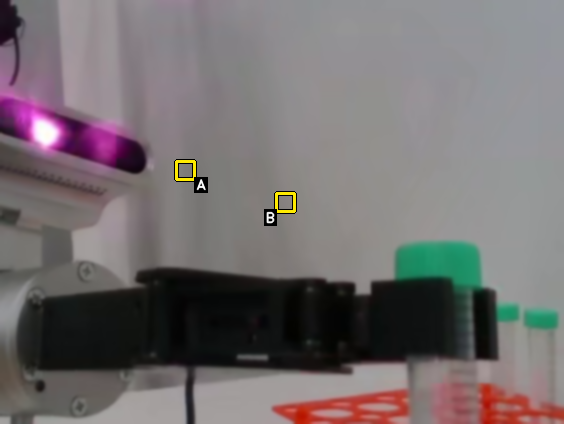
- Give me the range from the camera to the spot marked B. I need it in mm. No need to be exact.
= 1018
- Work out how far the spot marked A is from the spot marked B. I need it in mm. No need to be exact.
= 293
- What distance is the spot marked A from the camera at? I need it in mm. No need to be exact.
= 1256
